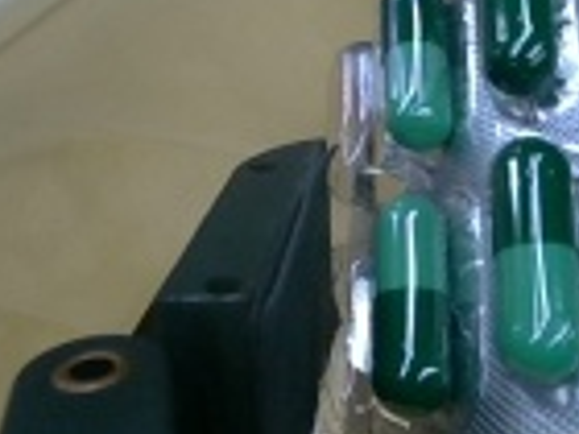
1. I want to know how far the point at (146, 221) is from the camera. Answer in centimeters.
approximately 19.7 centimeters
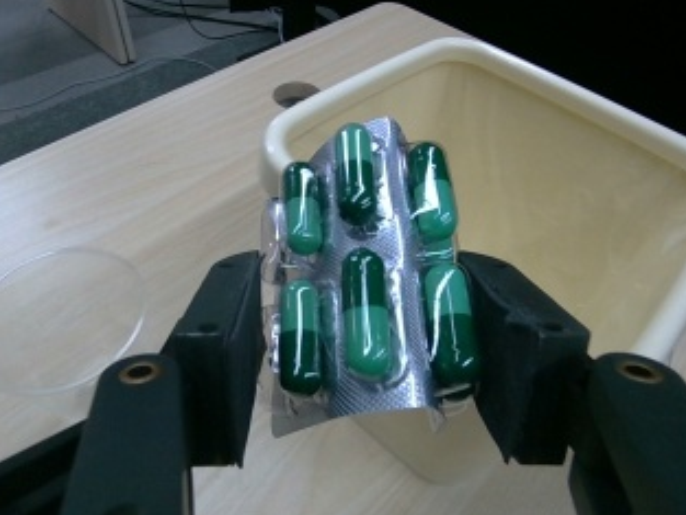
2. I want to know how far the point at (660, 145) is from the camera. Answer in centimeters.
approximately 22.3 centimeters
